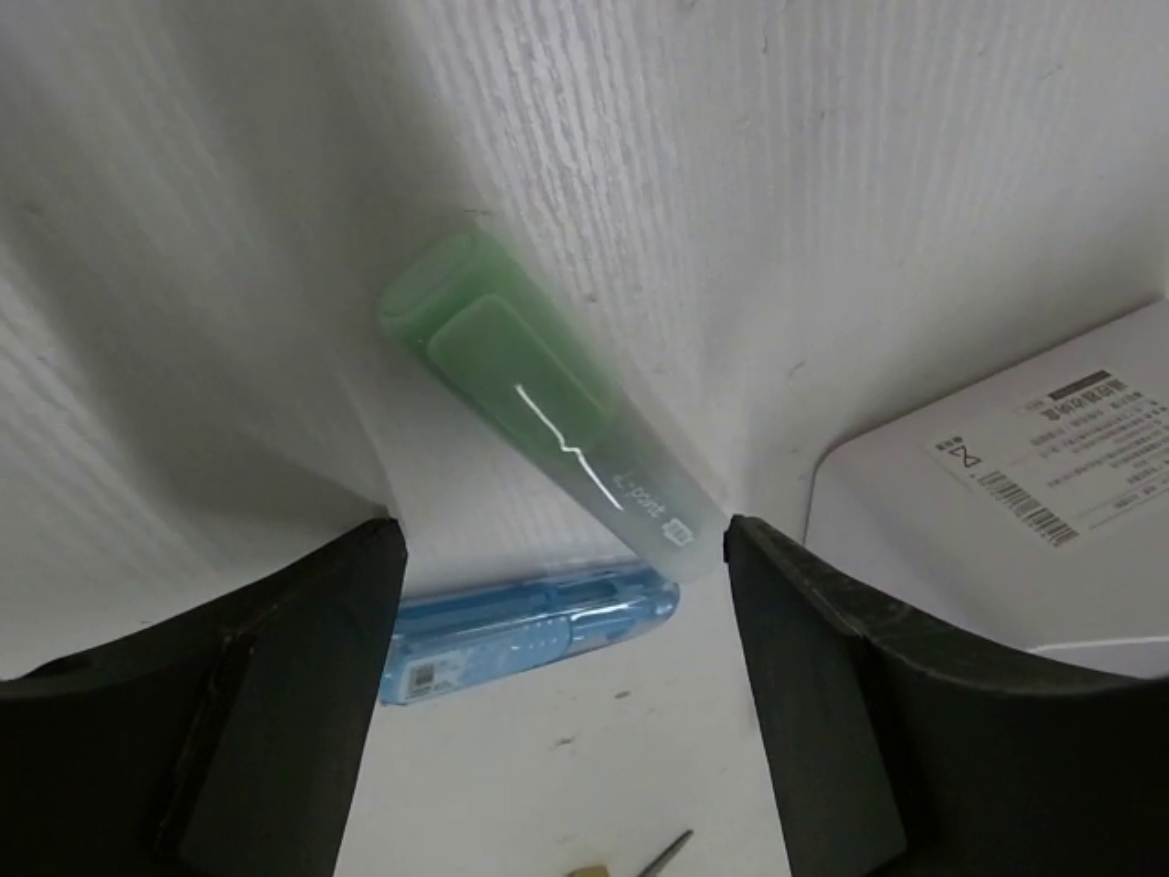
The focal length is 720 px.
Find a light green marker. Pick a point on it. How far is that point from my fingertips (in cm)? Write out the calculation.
Where the fingertips would meet: at (561, 526), depth ≈ 14.9 cm
Light green marker: at (464, 306), depth ≈ 11.1 cm
Forward = object depth − fingertip depth = 11.1 − 14.9 = -3.8 cm
Right of the fingertips ≈ -1.4 cm
Down from the fingertips ≈ -3.8 cm
Straight-line distance = √(forward² + right² + down²) = √((-3.8)² + (-1.4)² + (-3.8)²) = 5.6 cm
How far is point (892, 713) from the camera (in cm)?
6.8
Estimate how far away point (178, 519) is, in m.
0.12
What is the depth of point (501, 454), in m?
0.15
